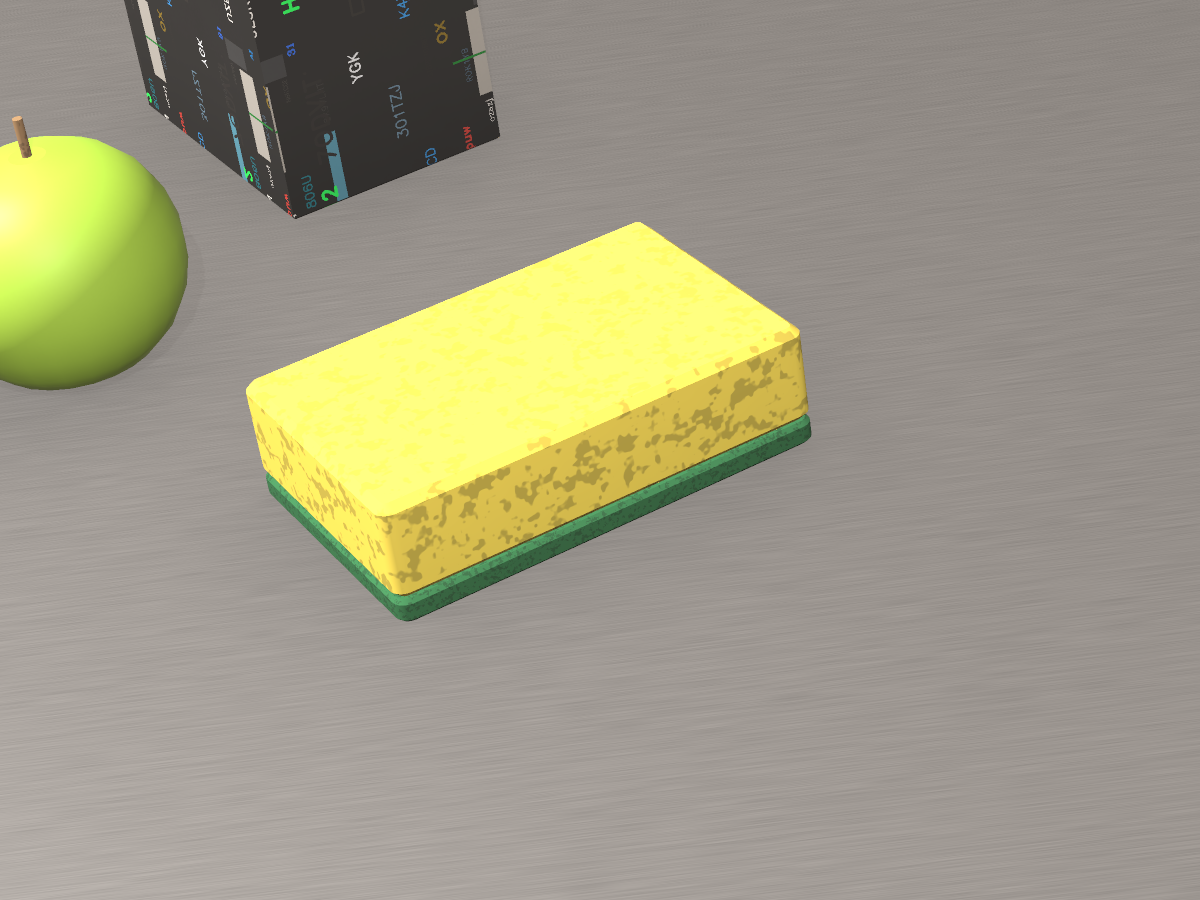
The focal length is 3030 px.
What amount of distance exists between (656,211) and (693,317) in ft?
0.371

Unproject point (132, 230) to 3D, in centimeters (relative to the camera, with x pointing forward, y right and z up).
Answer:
(72.8, -11.2, 5.3)

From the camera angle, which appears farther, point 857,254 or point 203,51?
point 203,51

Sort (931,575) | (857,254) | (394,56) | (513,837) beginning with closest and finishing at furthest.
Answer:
(513,837)
(931,575)
(857,254)
(394,56)

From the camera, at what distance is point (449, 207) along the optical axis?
811mm

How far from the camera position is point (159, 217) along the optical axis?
29.01 inches

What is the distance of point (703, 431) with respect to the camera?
26.50 inches

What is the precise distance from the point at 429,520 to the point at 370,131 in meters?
0.202

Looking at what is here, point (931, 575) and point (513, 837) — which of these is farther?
point (931, 575)

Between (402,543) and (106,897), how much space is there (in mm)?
101

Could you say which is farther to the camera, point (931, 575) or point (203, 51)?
point (203, 51)

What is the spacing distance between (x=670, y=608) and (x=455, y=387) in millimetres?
73

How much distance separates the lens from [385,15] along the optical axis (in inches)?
31.68

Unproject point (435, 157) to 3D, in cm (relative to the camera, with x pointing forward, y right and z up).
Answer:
(83.2, -4.5, 8.0)

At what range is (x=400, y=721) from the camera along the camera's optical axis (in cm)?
62.5

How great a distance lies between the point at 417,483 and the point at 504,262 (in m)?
0.150

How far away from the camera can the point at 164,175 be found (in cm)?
85.0

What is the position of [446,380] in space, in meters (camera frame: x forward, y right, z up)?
(0.677, -0.034, 0.016)

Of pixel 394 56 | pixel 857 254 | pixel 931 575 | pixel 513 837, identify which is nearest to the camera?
pixel 513 837

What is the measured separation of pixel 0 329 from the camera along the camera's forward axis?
0.725m

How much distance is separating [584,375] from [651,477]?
0.027m

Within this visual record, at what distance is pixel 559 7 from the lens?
0.908 meters

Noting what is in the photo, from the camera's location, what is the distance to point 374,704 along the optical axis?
0.631m
